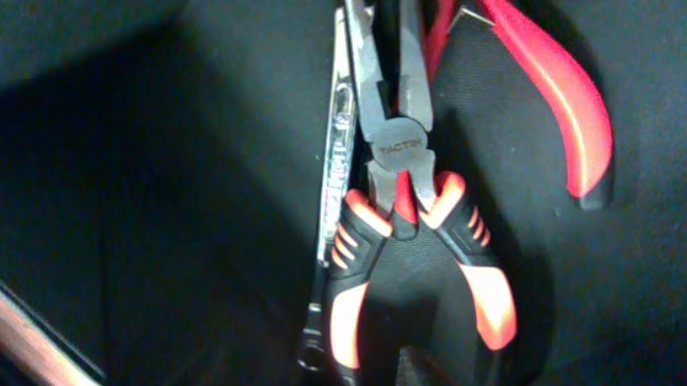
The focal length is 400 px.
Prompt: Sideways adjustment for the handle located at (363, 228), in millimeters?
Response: Right by 16 mm.

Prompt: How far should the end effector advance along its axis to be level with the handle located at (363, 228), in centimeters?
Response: About 4 cm.

